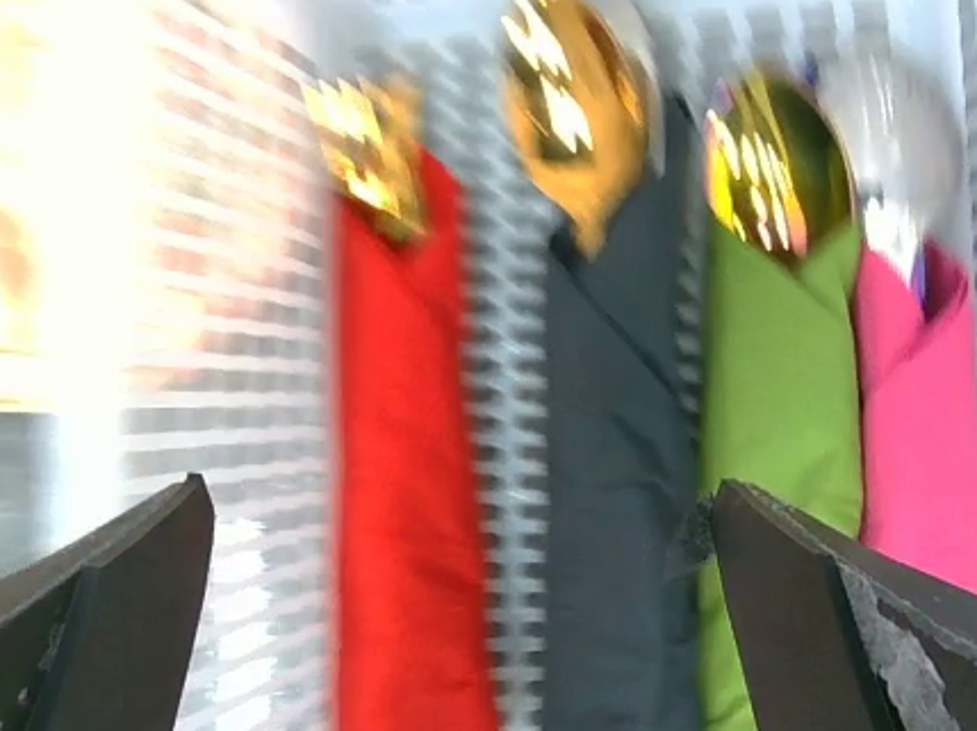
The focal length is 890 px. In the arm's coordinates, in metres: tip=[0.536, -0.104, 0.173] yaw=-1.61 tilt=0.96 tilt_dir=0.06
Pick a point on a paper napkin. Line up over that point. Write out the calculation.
Paper napkin: pixel (622, 495)
Spot straight below the gripper: (530, 485)
Error right in the image ≈ 0.028 m
Error up in the image ≈ -0.002 m
Image right, in the arm's axes = (cos(yaw), sin(yaw)) = (cos(-1.61), sin(-1.61)) = (-0.039, -0.999)
Image up, in the arm's axes = (-sin(yaw), cos(yaw)) = (0.999, -0.039)
Move = error right * image right + error up * image up = 0.028 * (-0.039, -0.999) + (-0.002) * (0.999, -0.039) = (-0.003, -0.028) m
New position = tip + move = (0.536, -0.104) + (-0.003, -0.028) = (0.533, -0.132) m
Length of the move = sqrt((-0.003)^2 + (-0.028)^2) = 0.028 m
Lined up before moving (within 0.02 m)? 0.028 >= 0.02, so no
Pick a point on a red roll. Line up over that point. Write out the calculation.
Red roll: pixel (406, 518)
Spot straight below the gripper: (530, 485)
Error right in the image ≈ -0.037 m
Error up in the image ≈ -0.009 m
Image right, in the arm's axes = (cos(yaw), sin(yaw)) = (cos(-1.61), sin(-1.61)) = (-0.039, -0.999)
Image up, in the arm's axes = (-sin(yaw), cos(yaw)) = (0.999, -0.039)
Move = error right * image right + error up * image up = -0.037 * (-0.039, -0.999) + (-0.009) * (0.999, -0.039) = (-0.008, 0.037) m
New position = tip + move = (0.536, -0.104) + (-0.008, 0.037) = (0.528, -0.067) m
Length of the move = sqrt((-0.008)^2 + 0.037^2) = 0.038 m
Lined up before moving (within 0.02 m)? 0.038 >= 0.02, so no
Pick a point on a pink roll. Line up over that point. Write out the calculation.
Pink roll: pixel (923, 426)
Spot straight below the gripper: (530, 485)
Error right in the image ≈ 0.112 m
Error up in the image ≈ 0.016 m
Image right, in the arm's axes = (cos(yaw), sin(yaw)) = (cos(-1.61), sin(-1.61)) = (-0.039, -0.999)
Image up, in the arm's axes = (-sin(yaw), cos(yaw)) = (0.999, -0.039)
Move = error right * image right + error up * image up = 0.112 * (-0.039, -0.999) + 0.016 * (0.999, -0.039) = (0.012, -0.113) m
New position = tip + move = (0.536, -0.104) + (0.012, -0.113) = (0.548, -0.217) m
Length of the move = sqrt(0.012^2 + (-0.113)^2) = 0.114 m
Lined up before moving (within 0.02 m)? 0.114 >= 0.02, so no
